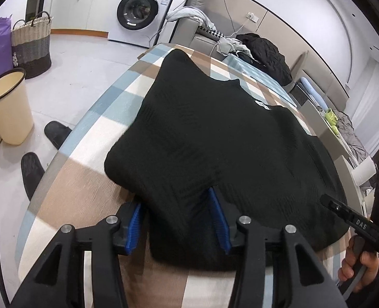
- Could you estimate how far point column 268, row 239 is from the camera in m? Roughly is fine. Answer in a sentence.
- Along the camera's viewing axis, point column 268, row 239 is 0.07 m out.
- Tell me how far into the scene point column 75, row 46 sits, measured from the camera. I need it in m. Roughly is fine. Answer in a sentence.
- In camera coordinates, point column 75, row 46 has a depth of 1.13 m.
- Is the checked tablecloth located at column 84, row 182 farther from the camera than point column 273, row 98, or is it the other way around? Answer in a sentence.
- Between the checked tablecloth located at column 84, row 182 and point column 273, row 98, the object deeper in the scene is point column 273, row 98.
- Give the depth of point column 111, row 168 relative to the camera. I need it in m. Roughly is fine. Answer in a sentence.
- In camera coordinates, point column 111, row 168 has a depth of 0.10 m.
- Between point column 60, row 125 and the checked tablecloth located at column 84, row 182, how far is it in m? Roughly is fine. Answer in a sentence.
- The distance from the checked tablecloth located at column 84, row 182 to point column 60, row 125 is 0.72 m.
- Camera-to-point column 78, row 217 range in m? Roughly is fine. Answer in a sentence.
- The range from the camera to point column 78, row 217 is 0.09 m.
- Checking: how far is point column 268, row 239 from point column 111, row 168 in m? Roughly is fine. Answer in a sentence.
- The estimated distance from point column 111, row 168 to point column 268, row 239 is 0.11 m.
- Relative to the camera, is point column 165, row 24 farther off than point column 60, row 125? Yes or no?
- yes
